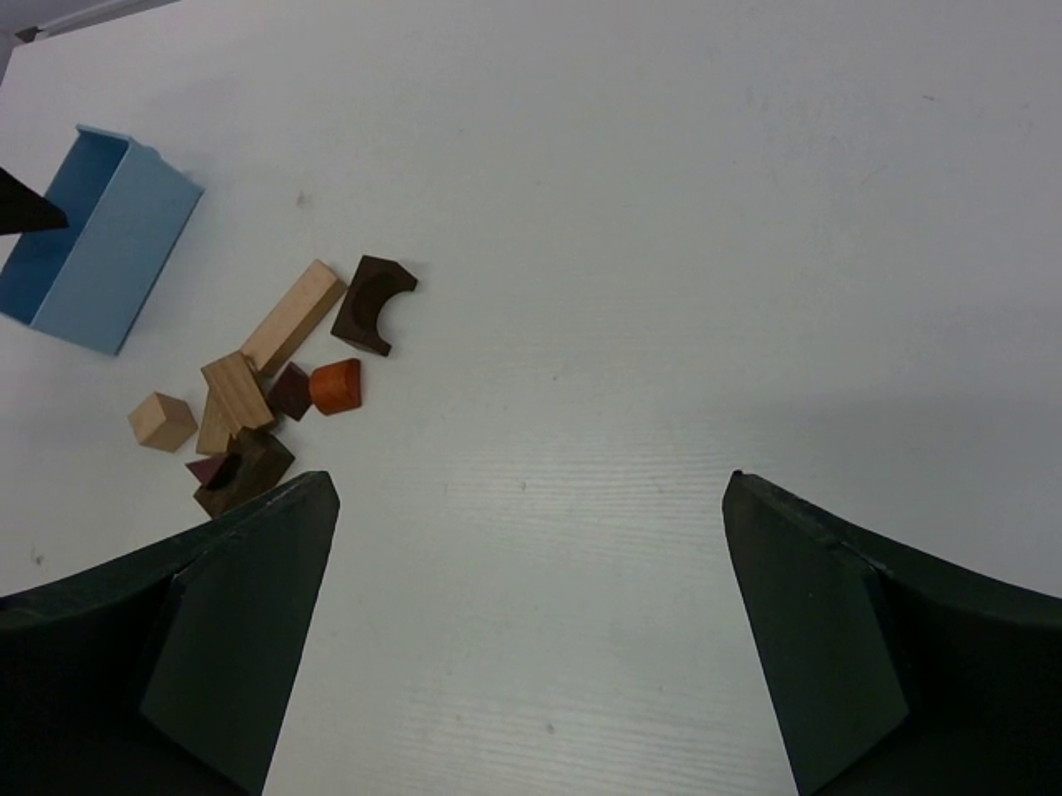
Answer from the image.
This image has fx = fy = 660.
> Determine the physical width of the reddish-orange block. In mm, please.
That'd be about 32 mm.
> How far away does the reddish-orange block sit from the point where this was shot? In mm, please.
436 mm.
